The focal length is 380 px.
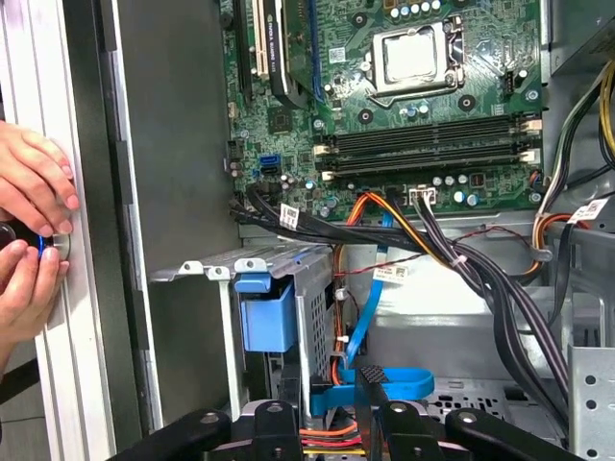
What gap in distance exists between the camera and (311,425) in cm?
20.9

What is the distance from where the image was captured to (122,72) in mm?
190

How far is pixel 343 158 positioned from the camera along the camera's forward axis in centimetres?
31.0

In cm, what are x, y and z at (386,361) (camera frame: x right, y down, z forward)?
(7.2, 11.1, 33.7)

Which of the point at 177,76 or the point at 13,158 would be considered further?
the point at 13,158

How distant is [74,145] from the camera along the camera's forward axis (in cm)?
42.1

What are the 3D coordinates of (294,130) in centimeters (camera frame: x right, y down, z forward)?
(-1.0, -9.0, 32.3)

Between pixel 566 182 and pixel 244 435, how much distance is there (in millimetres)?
283

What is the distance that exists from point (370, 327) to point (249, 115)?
0.706ft

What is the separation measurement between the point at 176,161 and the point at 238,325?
0.119m

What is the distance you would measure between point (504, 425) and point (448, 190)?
20.7cm

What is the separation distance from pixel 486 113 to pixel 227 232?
22.4 centimetres

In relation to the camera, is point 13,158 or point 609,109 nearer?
point 609,109

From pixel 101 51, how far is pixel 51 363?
1.368ft

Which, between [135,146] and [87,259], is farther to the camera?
[87,259]

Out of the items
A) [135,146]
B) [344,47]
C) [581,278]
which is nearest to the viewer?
[135,146]

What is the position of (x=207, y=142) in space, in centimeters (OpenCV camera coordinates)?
(-7.8, -7.4, 30.1)

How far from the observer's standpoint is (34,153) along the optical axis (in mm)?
397

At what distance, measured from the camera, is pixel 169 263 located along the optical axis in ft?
0.771

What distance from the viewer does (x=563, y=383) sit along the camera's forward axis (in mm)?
188

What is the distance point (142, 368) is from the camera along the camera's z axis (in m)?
0.201

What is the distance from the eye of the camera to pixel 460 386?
0.318 metres

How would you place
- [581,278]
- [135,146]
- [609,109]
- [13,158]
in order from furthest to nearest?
[13,158]
[609,109]
[581,278]
[135,146]
